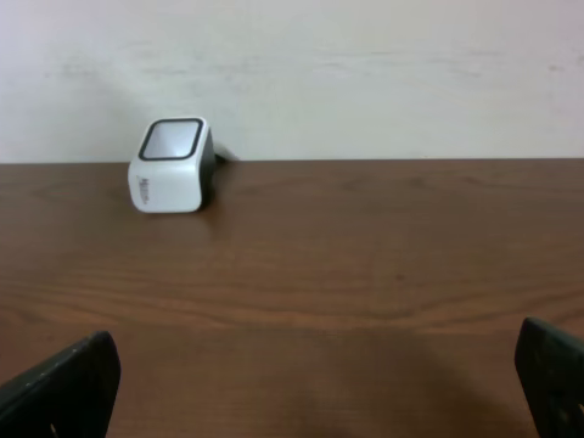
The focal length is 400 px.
Of pixel x=88, y=416 and pixel x=275, y=110, nearest the camera position is pixel x=88, y=416.
From where the picture was taken, pixel x=287, y=80 is about 0.56 m away.
Seen from the camera, pixel x=466, y=145 lies at a depth of 0.57 m.
From the camera's viewpoint, the closer of pixel x=197, y=251 and pixel x=461, y=138 is pixel x=197, y=251.
Pixel x=20, y=223 appears at a camera distance of 0.50 m.
